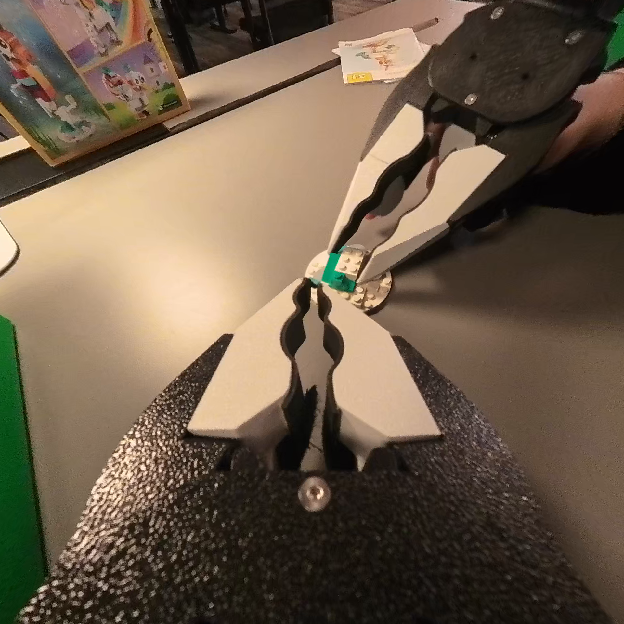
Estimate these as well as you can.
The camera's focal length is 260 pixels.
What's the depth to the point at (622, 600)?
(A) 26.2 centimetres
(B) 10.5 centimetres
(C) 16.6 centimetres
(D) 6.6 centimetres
B
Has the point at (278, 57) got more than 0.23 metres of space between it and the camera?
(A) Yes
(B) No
A
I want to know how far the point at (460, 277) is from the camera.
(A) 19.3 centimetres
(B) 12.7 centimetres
A
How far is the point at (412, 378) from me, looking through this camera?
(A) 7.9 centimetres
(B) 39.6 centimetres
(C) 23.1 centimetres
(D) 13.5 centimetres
A
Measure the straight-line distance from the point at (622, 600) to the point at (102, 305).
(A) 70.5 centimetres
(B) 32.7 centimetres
B
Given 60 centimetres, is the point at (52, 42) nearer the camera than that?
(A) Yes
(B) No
A
